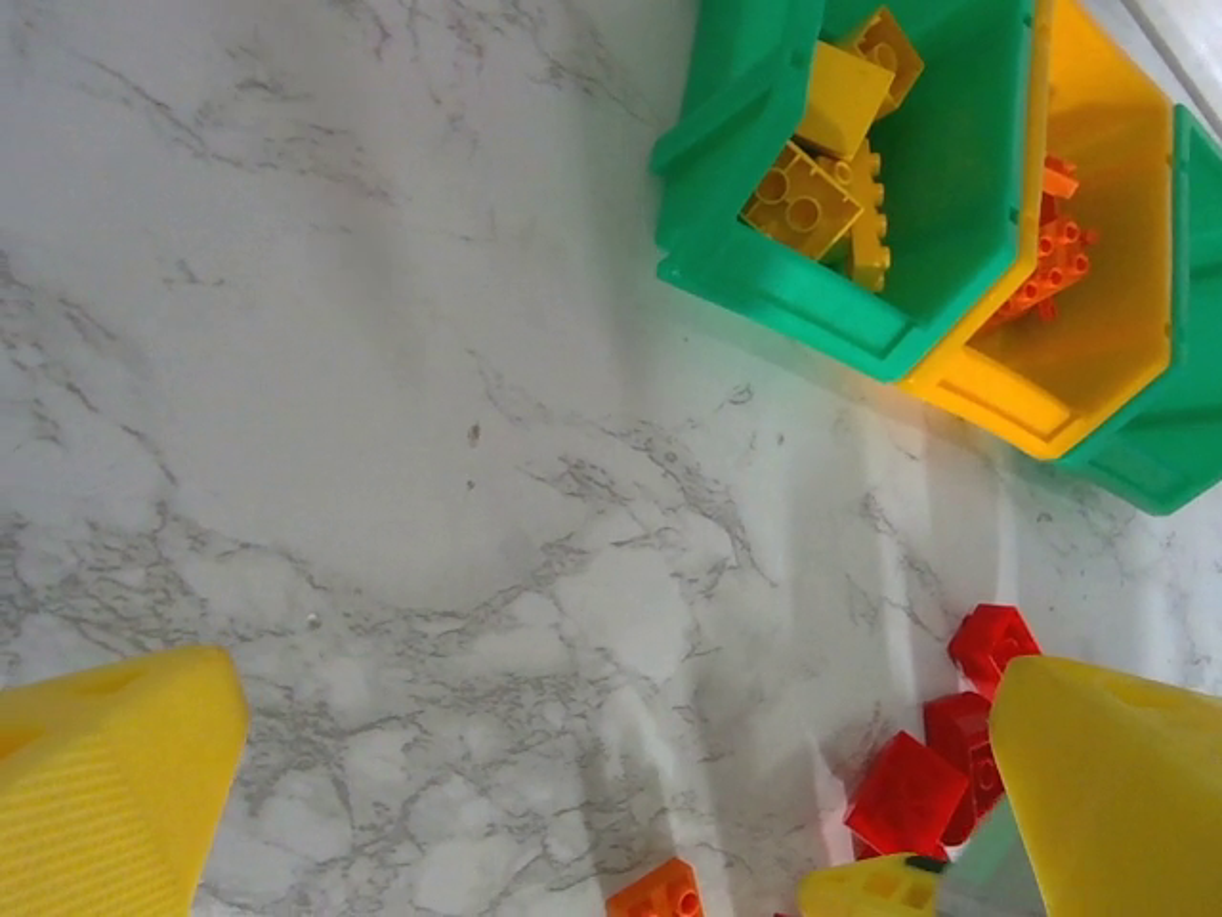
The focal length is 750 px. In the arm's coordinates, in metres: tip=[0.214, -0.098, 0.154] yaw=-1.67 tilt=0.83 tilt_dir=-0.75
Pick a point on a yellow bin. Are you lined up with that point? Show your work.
Yellow bin: at (1121, 123)
Where the gripper would land, going straight down: (339, 601)
Gap right in the image: about 0.344 m
Gap up in the image: about 0.225 m
Image right, in the arm's axes = (cos(yaw), sin(yaw)) = (cos(-1.67), sin(-1.67)) = (-0.099, -0.995)
Image up, in the arm's axes = (-sin(yaw), cos(yaw)) = (0.995, -0.099)
Move = gap right * image right + gap up * image up = 0.344 * (-0.099, -0.995) + 0.225 * (0.995, -0.099) = (0.190, -0.365) m
Goal = tip + move = (0.214, -0.098) + (0.190, -0.365) = (0.404, -0.463) m
Length of the move = sqrt(0.190^2 + (-0.365)^2) = 0.411 m
Lined up (within 0.02 m)? 0.411 >= 0.02, so no
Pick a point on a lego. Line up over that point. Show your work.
Lego: at (905, 801)
Where the gripper would land, going straight down: (339, 601)
Gap right in the image: about 0.217 m
Gap up in the image: about -0.085 m
Image right, in the arm's axes = (cos(yaw), sin(yaw)) = (cos(-1.67), sin(-1.67)) = (-0.099, -0.995)
Image up, in the arm's axes = (-sin(yaw), cos(yaw)) = (0.995, -0.099)
Move = gap right * image right + gap up * image up = 0.217 * (-0.099, -0.995) + (-0.085) * (0.995, -0.099) = (-0.106, -0.207) m
Goal = tip + move = (0.214, -0.098) + (-0.106, -0.207) = (0.108, -0.305) m
Length of the move = sqrt((-0.106)^2 + (-0.207)^2) = 0.233 m
Lined up before moving (within 0.02 m)? 0.233 >= 0.02, so no
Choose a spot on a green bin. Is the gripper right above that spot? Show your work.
Green bin: at (951, 148)
Where the gripper would land, going straight down: (339, 601)
Gap right in the image: about 0.219 m
Gap up in the image: about 0.180 m
Image right, in the arm's axes = (cos(yaw), sin(yaw)) = (cos(-1.67), sin(-1.67)) = (-0.099, -0.995)
Image up, in the arm's axes = (-sin(yaw), cos(yaw)) = (0.995, -0.099)
Move = gap right * image right + gap up * image up = 0.219 * (-0.099, -0.995) + 0.180 * (0.995, -0.099) = (0.157, -0.236) m
Goal = tip + move = (0.214, -0.098) + (0.157, -0.236) = (0.371, -0.334) m
Length of the move = sqrt(0.157^2 + (-0.236)^2) = 0.283 m
Lined up (within 0.02 m)? 0.283 >= 0.02, so no
